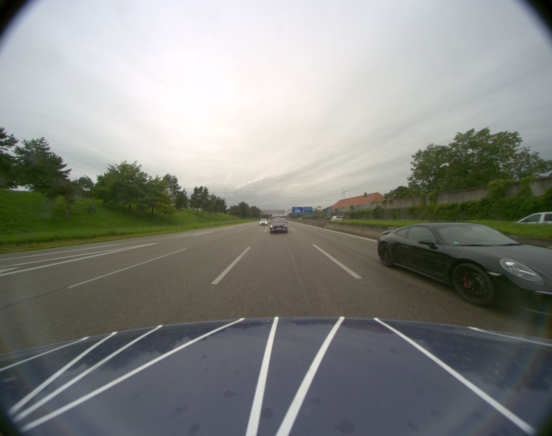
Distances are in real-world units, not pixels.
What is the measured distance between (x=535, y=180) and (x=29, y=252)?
4918cm

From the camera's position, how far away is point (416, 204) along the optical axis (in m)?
41.0

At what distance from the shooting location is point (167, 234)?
81.3ft

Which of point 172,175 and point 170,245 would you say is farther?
point 172,175

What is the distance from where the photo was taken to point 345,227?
18710 millimetres

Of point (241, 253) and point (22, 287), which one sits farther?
point (241, 253)

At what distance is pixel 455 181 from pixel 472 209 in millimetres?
7585

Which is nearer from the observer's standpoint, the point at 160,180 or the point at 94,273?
the point at 94,273

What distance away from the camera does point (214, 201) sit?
67.9 meters

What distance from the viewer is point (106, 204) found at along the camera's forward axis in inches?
1426

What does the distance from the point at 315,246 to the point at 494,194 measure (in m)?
32.3

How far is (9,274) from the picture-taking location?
6792mm

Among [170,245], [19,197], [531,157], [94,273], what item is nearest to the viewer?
[94,273]

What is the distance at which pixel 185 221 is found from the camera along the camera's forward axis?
50.5m

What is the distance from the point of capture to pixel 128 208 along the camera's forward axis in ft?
129

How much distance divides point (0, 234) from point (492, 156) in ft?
197

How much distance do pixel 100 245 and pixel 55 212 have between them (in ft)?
60.9

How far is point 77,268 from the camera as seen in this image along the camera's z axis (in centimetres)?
726

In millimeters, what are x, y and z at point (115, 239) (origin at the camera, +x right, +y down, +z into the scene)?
(-17636, 2084, 21216)

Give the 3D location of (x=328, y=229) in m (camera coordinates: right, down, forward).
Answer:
(6.25, 1.09, 23.74)

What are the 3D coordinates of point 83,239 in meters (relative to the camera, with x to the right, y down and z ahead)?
(-19.06, 1.92, 19.06)

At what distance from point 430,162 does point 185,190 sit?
5574cm

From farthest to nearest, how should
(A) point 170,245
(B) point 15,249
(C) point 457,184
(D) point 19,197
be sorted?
1. (C) point 457,184
2. (D) point 19,197
3. (B) point 15,249
4. (A) point 170,245
